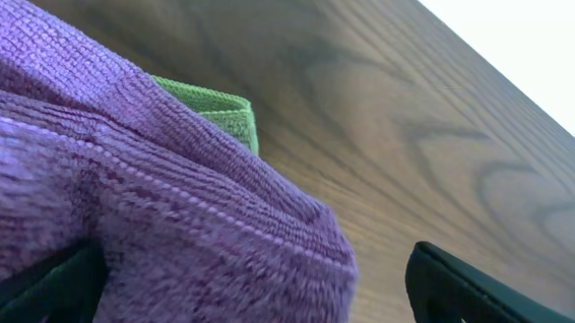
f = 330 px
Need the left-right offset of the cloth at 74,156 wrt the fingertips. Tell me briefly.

Should be 49 mm left.

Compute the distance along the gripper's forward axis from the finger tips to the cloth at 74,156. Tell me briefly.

10 mm ahead.

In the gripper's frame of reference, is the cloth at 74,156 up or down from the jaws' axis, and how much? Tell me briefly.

Around 28 mm up, I think.

